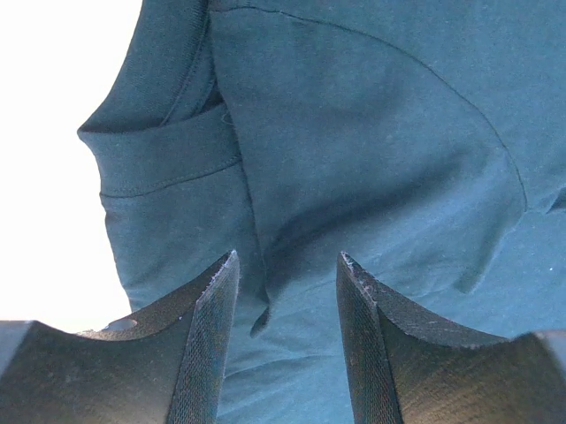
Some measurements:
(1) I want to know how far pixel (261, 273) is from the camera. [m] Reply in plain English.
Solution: From the lens, pixel (261, 273) is about 0.199 m away.
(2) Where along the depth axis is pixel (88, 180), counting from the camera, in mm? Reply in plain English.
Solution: Pixel (88, 180) appears at a camera distance of 150 mm.
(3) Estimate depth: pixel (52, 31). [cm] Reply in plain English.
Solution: Pixel (52, 31) appears at a camera distance of 12.4 cm.
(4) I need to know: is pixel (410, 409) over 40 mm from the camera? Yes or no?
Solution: Yes.
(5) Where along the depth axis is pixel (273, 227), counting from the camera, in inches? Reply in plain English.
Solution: Pixel (273, 227) appears at a camera distance of 7.4 in.
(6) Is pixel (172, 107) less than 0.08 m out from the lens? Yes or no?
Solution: No.
